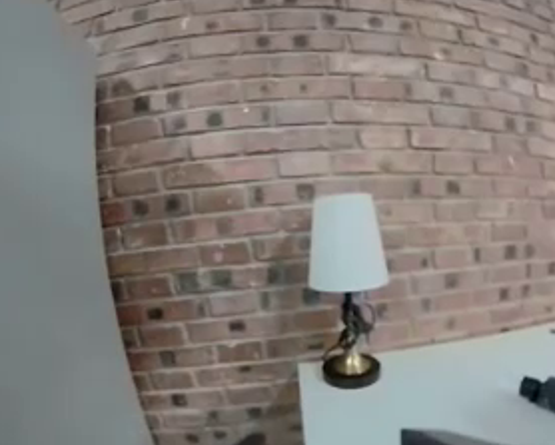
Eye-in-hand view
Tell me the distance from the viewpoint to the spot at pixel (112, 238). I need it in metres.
It's about 0.662 metres away.
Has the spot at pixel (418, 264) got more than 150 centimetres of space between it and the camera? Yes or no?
no
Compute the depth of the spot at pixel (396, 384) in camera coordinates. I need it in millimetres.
It's 510 millimetres away.
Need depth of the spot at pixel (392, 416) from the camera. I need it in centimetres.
Maybe 41.3 centimetres.
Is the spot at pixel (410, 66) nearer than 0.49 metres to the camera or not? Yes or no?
no
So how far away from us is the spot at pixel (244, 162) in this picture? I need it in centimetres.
I'd say 66.4 centimetres.
